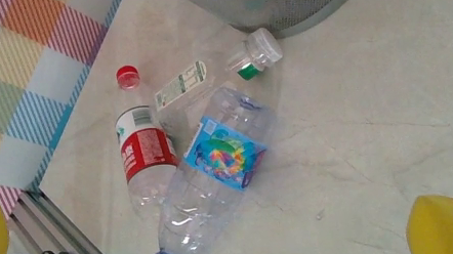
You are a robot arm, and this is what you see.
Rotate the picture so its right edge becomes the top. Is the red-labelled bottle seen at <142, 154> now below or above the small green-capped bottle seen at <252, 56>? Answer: below
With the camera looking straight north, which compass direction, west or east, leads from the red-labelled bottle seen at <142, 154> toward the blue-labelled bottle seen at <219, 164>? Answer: east
